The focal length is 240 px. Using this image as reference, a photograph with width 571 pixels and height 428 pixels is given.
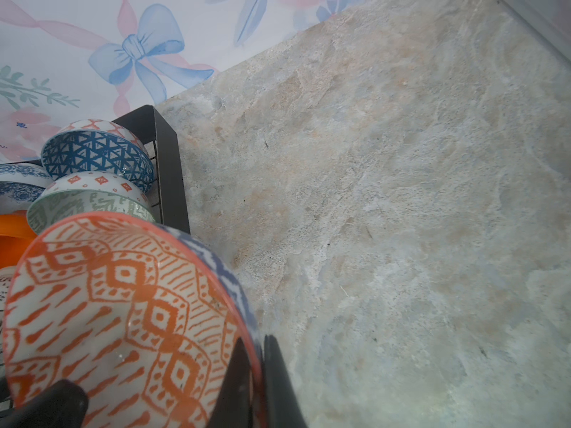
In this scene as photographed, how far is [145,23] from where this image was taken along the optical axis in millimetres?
304

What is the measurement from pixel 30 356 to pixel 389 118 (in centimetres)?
34.9

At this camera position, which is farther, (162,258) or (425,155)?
(425,155)

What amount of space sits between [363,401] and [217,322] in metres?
0.166

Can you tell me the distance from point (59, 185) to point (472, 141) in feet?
1.328

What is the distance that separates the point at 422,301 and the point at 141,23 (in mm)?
452

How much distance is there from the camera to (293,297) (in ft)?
0.818

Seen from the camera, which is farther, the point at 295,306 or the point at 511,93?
the point at 511,93

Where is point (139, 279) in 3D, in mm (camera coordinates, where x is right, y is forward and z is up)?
(-81, 123, -34)

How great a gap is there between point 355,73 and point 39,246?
35.7 centimetres

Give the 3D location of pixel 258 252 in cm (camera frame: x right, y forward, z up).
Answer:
(-3.3, 27.1, -4.1)

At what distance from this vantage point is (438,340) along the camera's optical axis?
8.69 inches

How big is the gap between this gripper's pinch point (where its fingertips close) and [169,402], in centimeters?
7.0

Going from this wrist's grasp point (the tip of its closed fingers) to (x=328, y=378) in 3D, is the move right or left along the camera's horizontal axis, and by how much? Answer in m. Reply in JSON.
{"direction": "right", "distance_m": 0.051}

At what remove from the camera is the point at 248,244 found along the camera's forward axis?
0.904ft

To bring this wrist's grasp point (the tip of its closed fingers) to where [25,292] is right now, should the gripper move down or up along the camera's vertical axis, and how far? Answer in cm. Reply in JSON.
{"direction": "up", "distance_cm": 1.9}

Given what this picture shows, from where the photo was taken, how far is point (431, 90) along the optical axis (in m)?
0.299

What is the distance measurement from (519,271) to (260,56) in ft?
1.278

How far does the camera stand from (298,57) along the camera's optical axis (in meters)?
0.357

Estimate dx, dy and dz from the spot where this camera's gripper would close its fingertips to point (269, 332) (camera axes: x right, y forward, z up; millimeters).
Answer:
(-4, 149, -62)

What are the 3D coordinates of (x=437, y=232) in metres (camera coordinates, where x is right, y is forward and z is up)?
(0.142, 0.248, -0.017)

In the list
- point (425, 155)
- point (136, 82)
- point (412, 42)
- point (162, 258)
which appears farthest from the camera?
point (136, 82)

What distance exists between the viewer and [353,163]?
0.286 meters

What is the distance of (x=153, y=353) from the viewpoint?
0.127 meters

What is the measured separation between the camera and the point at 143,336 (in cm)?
12.8

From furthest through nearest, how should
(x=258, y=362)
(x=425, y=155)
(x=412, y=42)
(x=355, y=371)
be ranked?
(x=412, y=42)
(x=425, y=155)
(x=355, y=371)
(x=258, y=362)

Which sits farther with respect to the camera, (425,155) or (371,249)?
(425,155)
